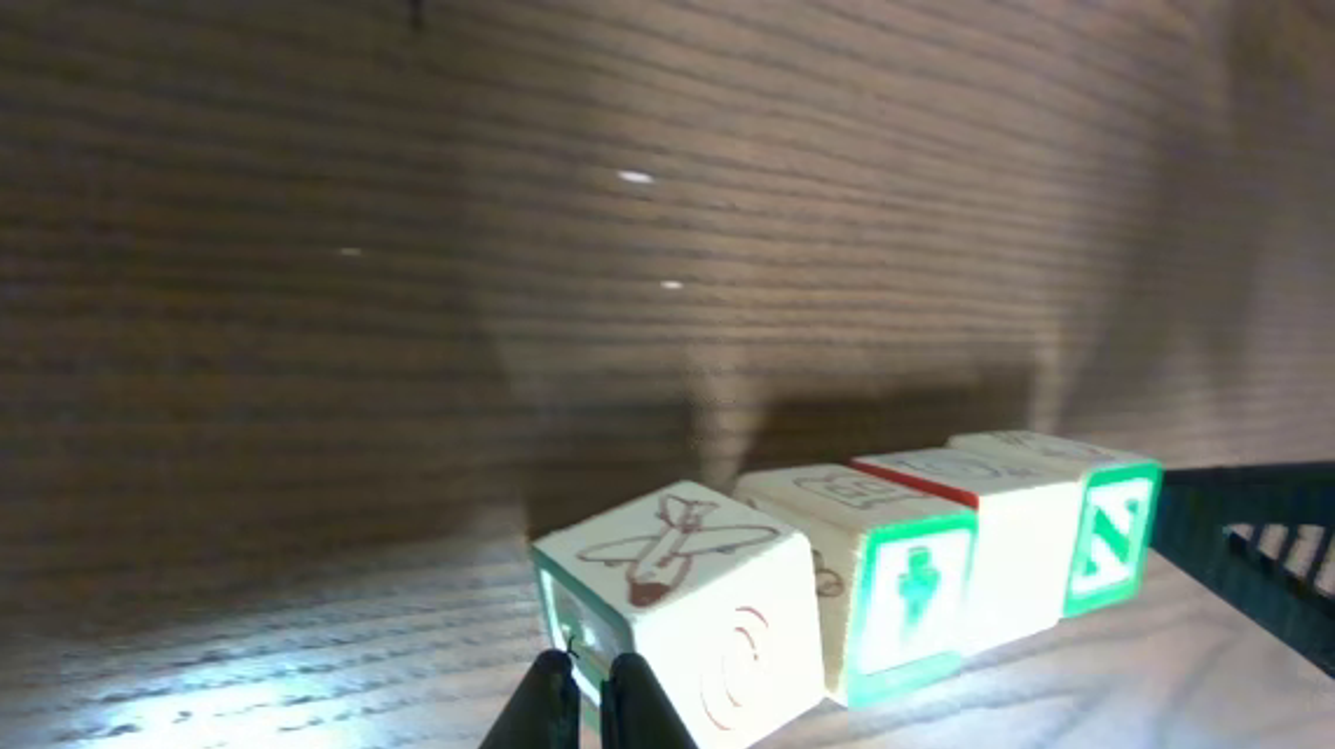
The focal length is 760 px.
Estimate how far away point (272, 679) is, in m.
0.10
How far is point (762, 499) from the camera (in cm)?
13.2
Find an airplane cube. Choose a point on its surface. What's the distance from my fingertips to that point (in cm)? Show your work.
Where the fingertips would meet: at (585, 692), depth ≈ 9.5 cm
Airplane cube: at (675, 576), depth ≈ 10.2 cm
Forward = object depth − fingertip depth = 10.2 − 9.5 = 0.7 cm
Right of the fingertips ≈ 1.2 cm
Down from the fingertips ≈ -1.3 cm
Straight-line distance = √(forward² + right² + down²) = √(0.7² + 1.2² + (-1.3)²) = 1.9 cm
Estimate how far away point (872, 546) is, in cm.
11.5
